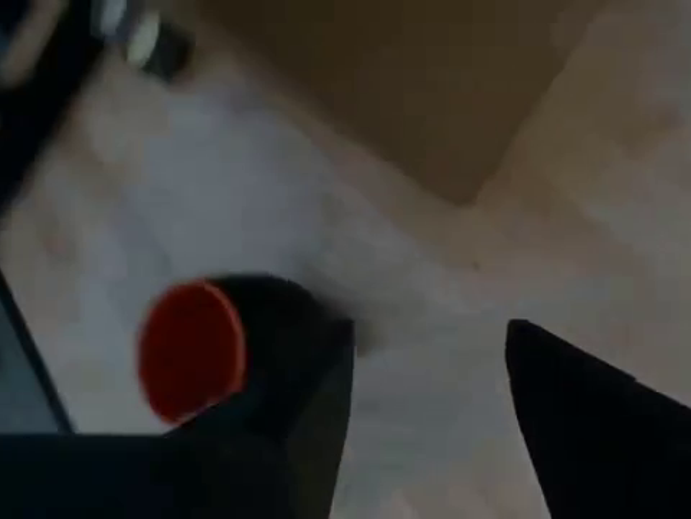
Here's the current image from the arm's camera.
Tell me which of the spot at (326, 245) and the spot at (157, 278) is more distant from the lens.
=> The spot at (157, 278).
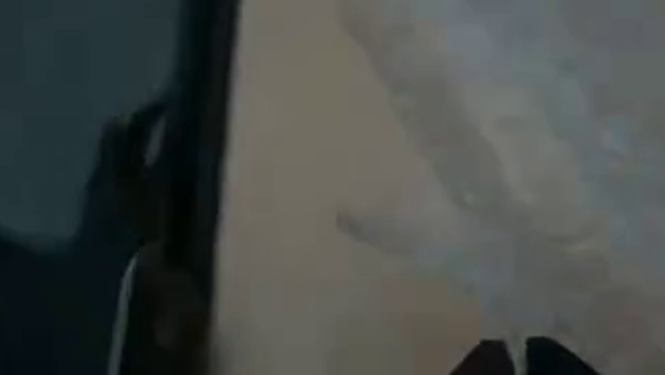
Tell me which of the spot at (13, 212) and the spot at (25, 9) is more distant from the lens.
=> The spot at (25, 9).
